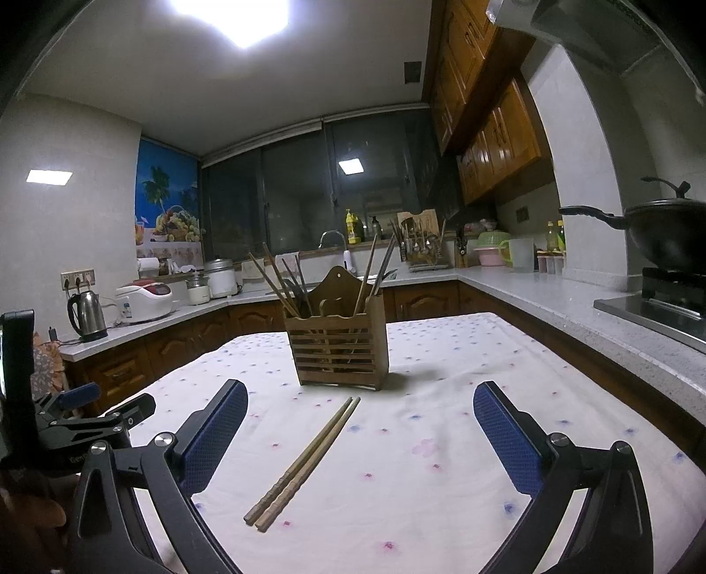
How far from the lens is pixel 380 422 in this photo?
0.997 feet

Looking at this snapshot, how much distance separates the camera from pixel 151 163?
1.543 meters

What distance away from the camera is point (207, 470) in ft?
0.213

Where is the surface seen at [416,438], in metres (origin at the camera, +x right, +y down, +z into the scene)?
(0.062, 0.145, 0.262)

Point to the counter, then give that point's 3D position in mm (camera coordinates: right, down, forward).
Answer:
[553, 318], at (382, 30, 434)

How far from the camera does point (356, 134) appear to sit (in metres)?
2.044

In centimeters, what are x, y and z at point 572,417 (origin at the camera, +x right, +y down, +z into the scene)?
(23.7, 12.7, 21.1)

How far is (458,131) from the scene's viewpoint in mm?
1385

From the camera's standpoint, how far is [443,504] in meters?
0.164

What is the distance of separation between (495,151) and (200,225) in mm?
2548

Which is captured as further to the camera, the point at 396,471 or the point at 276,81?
the point at 276,81

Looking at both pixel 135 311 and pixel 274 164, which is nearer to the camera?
pixel 135 311

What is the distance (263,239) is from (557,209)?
2.246 metres

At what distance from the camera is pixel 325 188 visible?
2.152 meters

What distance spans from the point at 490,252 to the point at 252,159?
2.224 m

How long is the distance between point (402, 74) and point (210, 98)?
144.6cm

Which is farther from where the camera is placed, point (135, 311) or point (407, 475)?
point (135, 311)

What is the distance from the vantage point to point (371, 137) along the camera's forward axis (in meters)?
2.028
